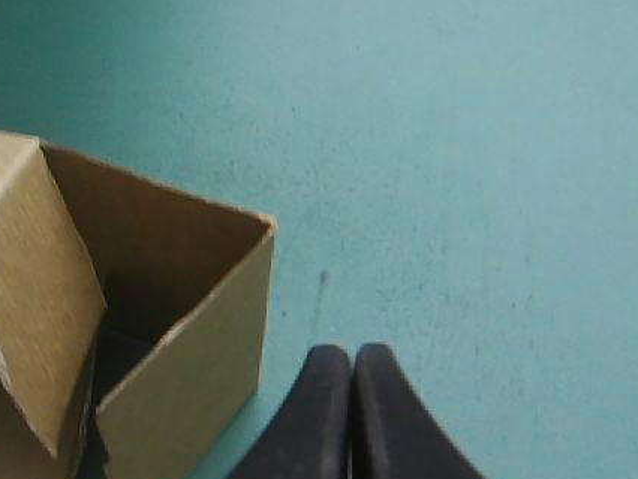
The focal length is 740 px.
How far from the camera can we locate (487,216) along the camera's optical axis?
0.544 meters

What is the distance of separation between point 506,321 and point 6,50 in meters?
0.419

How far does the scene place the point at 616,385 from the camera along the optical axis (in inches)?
19.32

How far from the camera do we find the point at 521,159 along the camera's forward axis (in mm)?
574

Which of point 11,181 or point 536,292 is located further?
point 536,292

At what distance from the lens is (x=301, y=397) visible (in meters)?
0.100

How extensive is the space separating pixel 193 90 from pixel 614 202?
0.335 m

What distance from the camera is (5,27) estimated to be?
0.574 m

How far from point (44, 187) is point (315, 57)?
0.325m

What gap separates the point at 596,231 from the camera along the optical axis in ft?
1.801

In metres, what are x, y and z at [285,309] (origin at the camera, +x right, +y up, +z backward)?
(-0.022, -0.046, -0.489)

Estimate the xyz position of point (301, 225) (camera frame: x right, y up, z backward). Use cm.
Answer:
(-1.2, 1.0, -52.1)

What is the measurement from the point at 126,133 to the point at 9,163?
0.813 feet

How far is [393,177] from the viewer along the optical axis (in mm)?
551

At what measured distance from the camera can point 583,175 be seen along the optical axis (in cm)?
57.3

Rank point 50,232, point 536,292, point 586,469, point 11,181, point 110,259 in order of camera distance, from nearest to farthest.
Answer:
point 11,181, point 50,232, point 110,259, point 586,469, point 536,292

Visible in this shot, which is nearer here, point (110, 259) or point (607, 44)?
point (110, 259)

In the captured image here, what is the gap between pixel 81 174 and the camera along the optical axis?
32.9 cm

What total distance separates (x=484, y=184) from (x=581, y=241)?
0.082 metres

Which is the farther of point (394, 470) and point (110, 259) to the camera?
point (110, 259)

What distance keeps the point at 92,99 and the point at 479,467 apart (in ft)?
1.221

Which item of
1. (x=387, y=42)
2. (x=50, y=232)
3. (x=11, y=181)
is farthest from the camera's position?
(x=387, y=42)

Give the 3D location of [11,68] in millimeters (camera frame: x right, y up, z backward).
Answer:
(-229, 128, -556)
